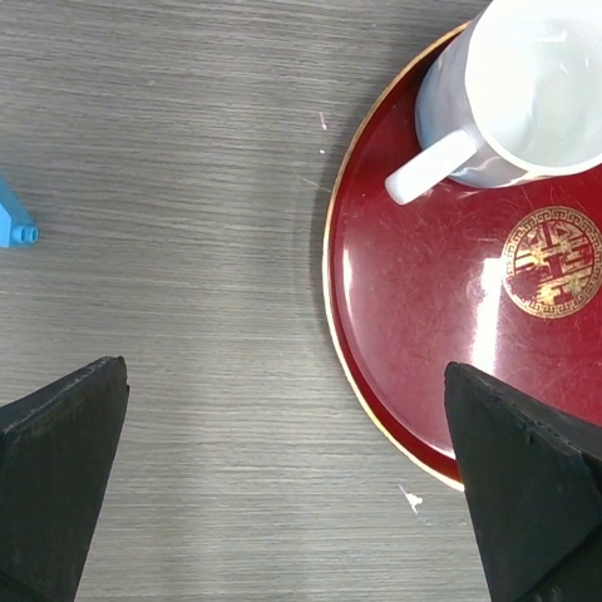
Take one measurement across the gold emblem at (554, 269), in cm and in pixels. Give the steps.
Real span ≈ 7.0 cm
Endpoints: (554, 206), (554, 317)
Span in pixels = 317 - 206 = 111 px
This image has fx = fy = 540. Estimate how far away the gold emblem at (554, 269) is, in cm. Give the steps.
Distance from the camera = focal length × real span / span in pixels = 540 × 7.0 / 111 = 34.1 cm
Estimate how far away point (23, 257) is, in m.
0.31
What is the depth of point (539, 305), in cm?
34.4
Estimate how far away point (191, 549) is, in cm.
34.2
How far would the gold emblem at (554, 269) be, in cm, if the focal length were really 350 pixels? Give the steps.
Distance from the camera = focal length × real span / span in pixels = 350 × 7.0 / 111 = 22.1 cm
